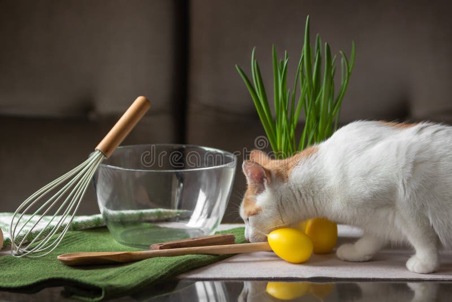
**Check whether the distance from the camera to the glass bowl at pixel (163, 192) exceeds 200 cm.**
no

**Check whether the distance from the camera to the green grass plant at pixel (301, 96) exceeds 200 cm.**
no

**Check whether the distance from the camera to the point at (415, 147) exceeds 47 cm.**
yes

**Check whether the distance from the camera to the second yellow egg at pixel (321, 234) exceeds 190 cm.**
no

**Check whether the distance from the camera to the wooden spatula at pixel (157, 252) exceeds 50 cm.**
yes

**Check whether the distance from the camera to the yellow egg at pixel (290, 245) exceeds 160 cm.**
no

